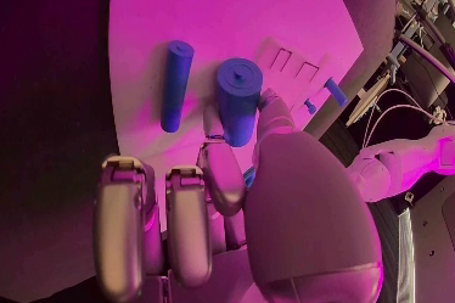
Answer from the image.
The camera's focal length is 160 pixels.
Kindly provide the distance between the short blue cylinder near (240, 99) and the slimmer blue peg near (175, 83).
4.1 centimetres

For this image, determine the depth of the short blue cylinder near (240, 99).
10.5 centimetres

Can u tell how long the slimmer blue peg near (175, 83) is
4.9 centimetres

